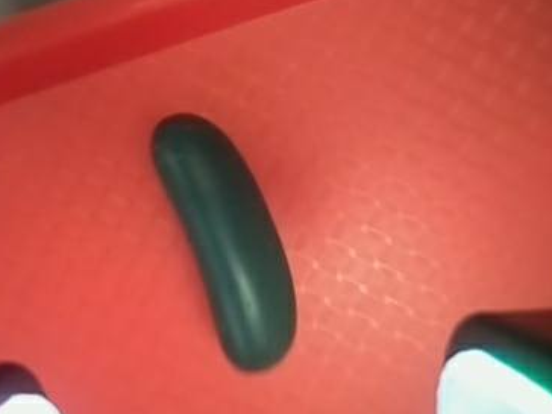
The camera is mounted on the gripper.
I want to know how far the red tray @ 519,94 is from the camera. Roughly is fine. 7 in
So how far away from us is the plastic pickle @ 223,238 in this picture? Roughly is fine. 6 in
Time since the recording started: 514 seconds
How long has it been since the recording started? It has been 514 seconds since the recording started.
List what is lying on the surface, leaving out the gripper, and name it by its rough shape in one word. Cylinder
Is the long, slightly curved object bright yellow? No, the long, slightly curved object is dark green.
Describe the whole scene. A smooth, dark green, slightly curved object with rounded ends lies on a red textured surface. A raised red edge runs across the top left, and parts of what look like gripper fingers show in the two lower corners.
